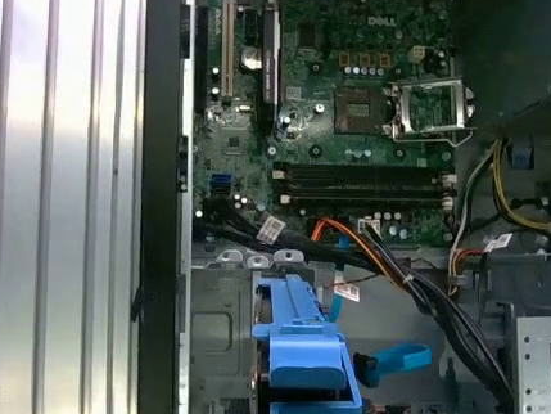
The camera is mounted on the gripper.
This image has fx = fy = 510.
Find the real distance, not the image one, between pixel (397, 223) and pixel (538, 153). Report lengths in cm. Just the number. 15.7
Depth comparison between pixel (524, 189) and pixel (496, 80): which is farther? pixel (524, 189)
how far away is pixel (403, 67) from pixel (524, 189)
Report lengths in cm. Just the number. 15.9
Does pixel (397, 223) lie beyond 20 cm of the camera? yes
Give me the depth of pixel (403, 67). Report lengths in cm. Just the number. 46.4
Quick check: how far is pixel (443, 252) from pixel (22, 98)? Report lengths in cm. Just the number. 39.7
